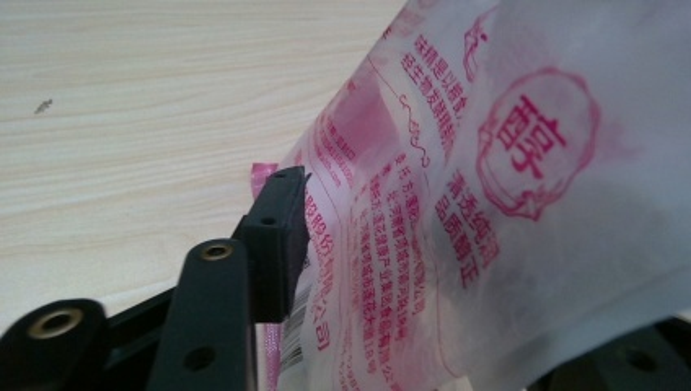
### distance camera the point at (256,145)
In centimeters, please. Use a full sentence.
Measured from the camera, the point at (256,145) is 23cm away.

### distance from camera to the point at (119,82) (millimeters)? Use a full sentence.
The camera sees the point at (119,82) at a depth of 255mm.

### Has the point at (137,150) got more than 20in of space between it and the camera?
no

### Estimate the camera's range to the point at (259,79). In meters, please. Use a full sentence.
From the lens, the point at (259,79) is about 0.28m away.

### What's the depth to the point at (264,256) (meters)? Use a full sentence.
Along the camera's viewing axis, the point at (264,256) is 0.08m out.

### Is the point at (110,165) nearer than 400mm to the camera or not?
yes

